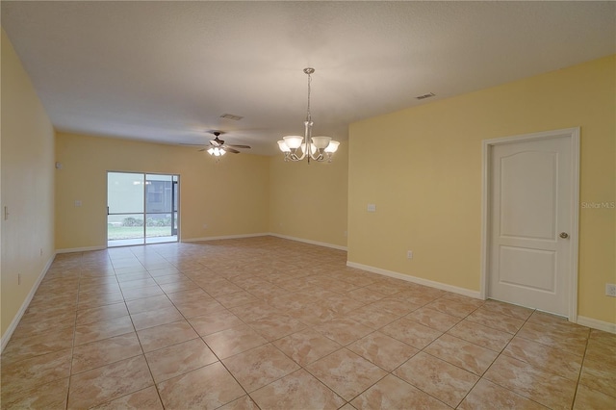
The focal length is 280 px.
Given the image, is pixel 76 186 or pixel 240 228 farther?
pixel 240 228

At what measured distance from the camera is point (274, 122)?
5273mm

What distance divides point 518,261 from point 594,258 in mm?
710

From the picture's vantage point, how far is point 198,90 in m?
3.73

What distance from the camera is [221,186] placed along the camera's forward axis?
28.6 feet

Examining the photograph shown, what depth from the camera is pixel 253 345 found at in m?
2.52

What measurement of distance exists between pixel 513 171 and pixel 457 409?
9.53ft

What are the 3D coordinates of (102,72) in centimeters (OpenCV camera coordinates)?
(-233, -150, 321)

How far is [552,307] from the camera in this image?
10.6 ft

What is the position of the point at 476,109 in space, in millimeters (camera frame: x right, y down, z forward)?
(2192, -1243, 3674)

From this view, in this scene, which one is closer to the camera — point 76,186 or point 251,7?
point 251,7

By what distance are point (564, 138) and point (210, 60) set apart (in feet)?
12.8

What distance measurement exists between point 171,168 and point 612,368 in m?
8.61

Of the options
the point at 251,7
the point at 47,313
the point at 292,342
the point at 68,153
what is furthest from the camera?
the point at 68,153

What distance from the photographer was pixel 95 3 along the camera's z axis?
2062mm

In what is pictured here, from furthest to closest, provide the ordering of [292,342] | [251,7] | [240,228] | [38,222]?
[240,228] > [38,222] > [292,342] > [251,7]

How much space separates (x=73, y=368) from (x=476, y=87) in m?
4.93

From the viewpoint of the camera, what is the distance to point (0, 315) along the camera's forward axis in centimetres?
234

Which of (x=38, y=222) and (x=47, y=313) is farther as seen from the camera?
(x=38, y=222)

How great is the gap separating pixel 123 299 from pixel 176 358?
70.9 inches

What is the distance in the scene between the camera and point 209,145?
694 centimetres

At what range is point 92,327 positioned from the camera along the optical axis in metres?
2.82

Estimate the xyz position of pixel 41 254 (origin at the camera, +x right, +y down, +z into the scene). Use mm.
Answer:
(-4130, 769, 4395)
